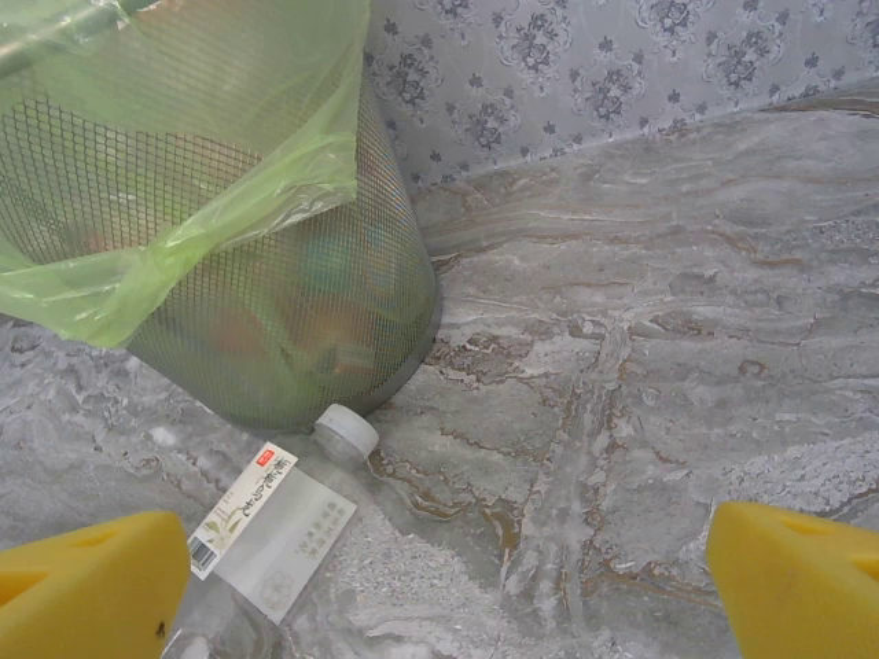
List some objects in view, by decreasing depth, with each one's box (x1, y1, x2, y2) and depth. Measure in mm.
clear plastic bottle: [162, 405, 378, 659]; 324 mm
mesh trash can: [0, 0, 440, 431]; 219 mm
green plastic bag: [0, 0, 368, 346]; 193 mm

